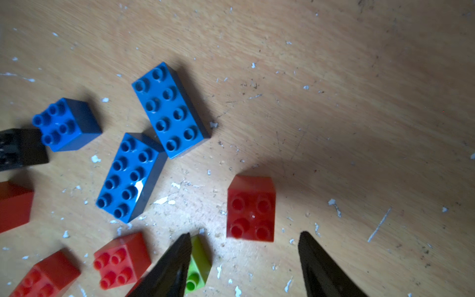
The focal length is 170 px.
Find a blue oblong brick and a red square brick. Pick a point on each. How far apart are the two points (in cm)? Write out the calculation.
Blue oblong brick: at (130, 177), depth ≈ 12.9 cm
Red square brick: at (250, 208), depth ≈ 10.5 cm
Difference in the image plane ≈ 9.3 cm
Depth difference = 12.9 − 10.5 = 2.4 cm
Total distance = √(difference in the image plane² + depth difference²) = √(9.3² + 2.4²) = 9.6 cm
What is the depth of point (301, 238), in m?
0.090
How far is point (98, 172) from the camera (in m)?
0.156
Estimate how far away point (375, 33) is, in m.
0.128
